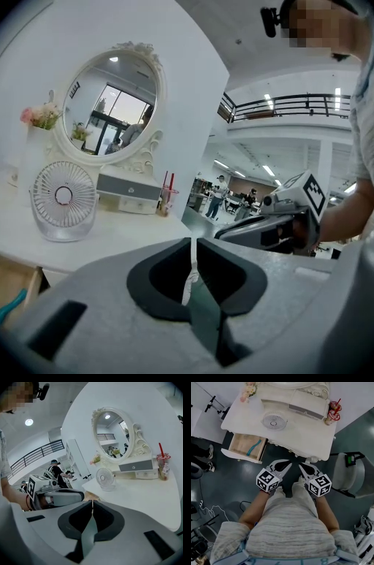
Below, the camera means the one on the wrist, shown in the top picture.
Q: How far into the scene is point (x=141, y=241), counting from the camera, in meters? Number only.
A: 0.319
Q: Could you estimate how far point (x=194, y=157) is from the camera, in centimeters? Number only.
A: 76.1
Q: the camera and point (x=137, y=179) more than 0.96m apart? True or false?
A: false
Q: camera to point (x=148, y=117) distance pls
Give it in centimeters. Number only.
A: 52.0
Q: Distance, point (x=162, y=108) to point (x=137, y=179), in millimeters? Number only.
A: 411
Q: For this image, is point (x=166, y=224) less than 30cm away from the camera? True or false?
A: false
